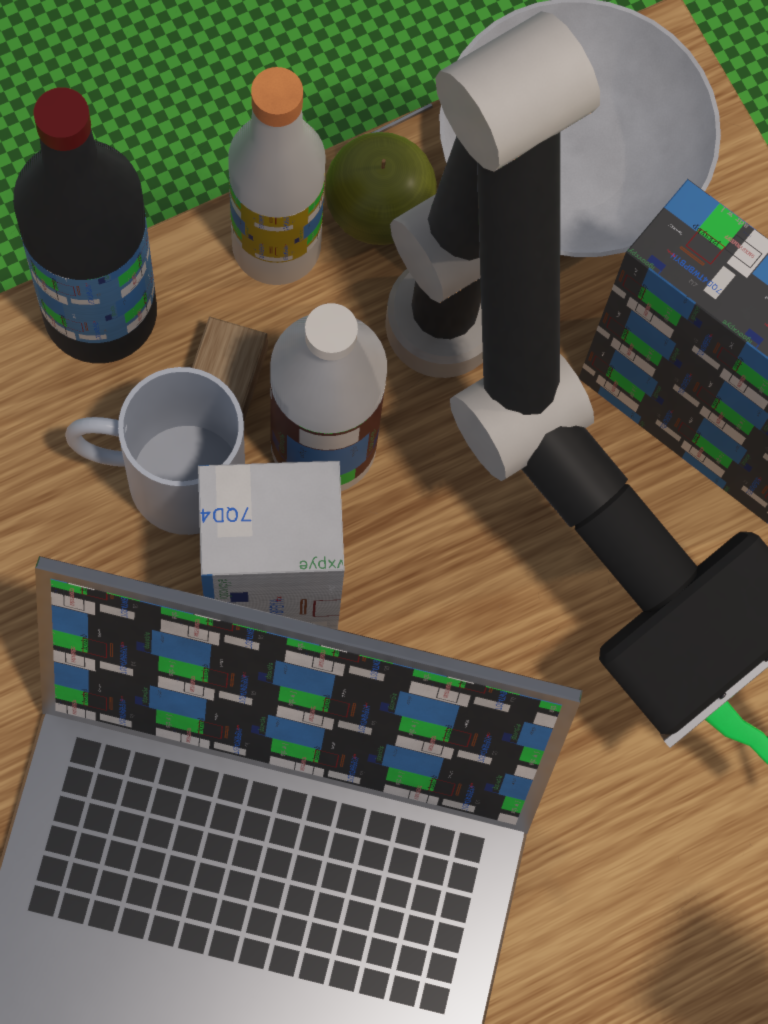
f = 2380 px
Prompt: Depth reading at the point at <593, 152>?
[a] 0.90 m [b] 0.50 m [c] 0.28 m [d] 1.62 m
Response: [d]

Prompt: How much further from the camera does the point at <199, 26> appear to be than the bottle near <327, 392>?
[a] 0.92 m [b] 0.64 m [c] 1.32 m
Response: [a]

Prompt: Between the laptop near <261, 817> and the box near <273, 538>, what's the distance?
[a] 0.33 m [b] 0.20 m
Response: [b]

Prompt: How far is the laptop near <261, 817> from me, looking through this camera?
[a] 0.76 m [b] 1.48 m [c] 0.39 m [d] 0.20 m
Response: [b]

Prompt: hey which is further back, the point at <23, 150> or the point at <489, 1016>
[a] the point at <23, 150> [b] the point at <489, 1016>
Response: [a]

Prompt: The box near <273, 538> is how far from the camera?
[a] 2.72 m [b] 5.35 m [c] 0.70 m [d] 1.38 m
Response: [d]

